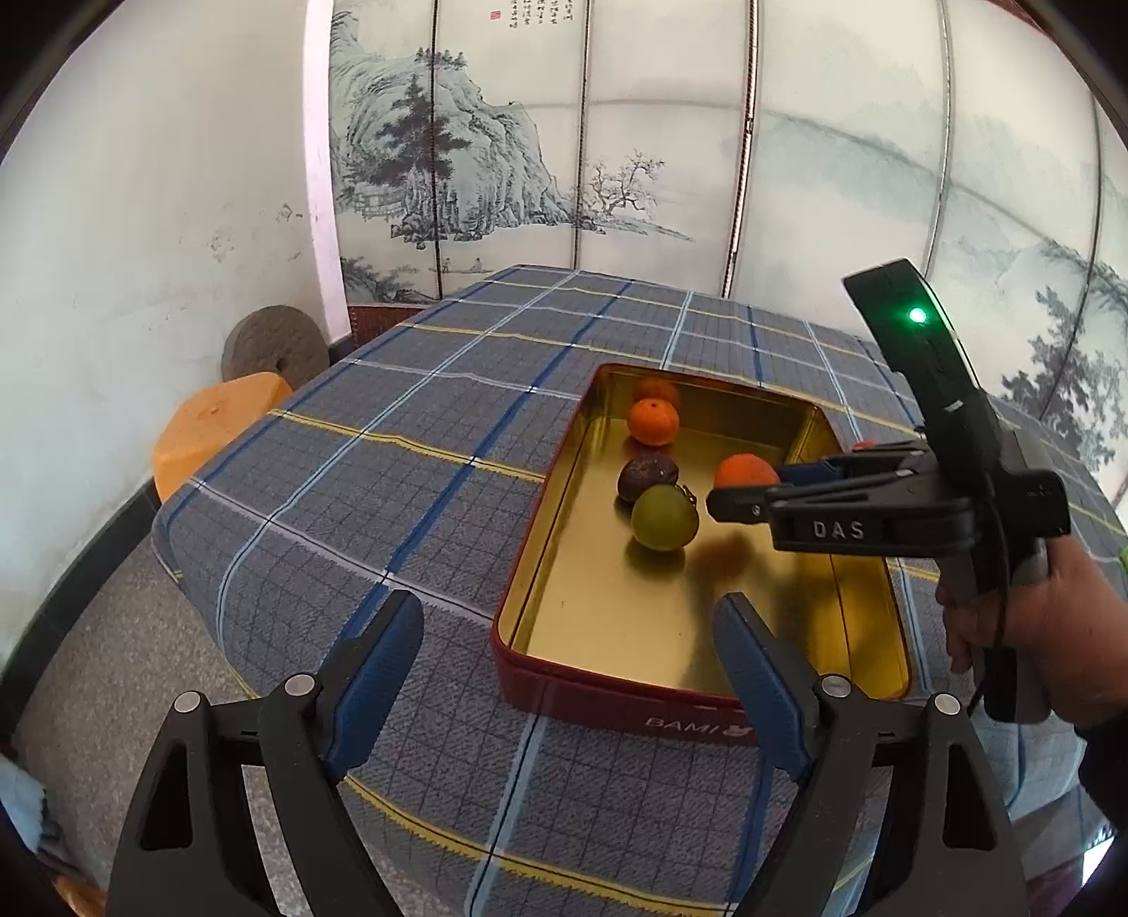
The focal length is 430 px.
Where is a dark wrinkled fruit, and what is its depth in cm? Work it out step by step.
Pixel: (652, 469)
Edge pixels: (617, 488), (673, 461)
Span in pixels = √((673 - 617)² + (488 - 461)²) = 62 px
Actual span ≈ 3.8 cm
Distance from the camera = focal length · actual span / span in pixels = 430 · 3.8 / 62 = 26.4 cm
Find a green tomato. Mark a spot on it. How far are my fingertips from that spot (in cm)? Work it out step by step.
Where the fingertips would meet: pixel (565, 589), depth ≈ 13.1 cm
Green tomato: pixel (663, 517), depth ≈ 22.3 cm
Forward = object depth - fingertip depth = 22.3 - 13.1 = 9.2 cm
Right of the fingertips ≈ 5.1 cm
Down from the fingertips ≈ -1.4 cm
Distance = √(forward² + right² + down²) = √(9.2² + 5.1² + (-1.4)²) = 10.6 cm
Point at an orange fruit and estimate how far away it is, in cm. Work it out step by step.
Pixel: (652, 418)
Edge pixels: (627, 422), (679, 422)
Span in pixels = 679 - 627 = 52 px
Actual span ≈ 3.8 cm
Distance from the camera = focal length · actual span / span in pixels = 430 · 3.8 / 52 = 31.4 cm
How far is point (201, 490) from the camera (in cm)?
25.6
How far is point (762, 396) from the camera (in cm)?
29.6
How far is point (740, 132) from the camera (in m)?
0.69
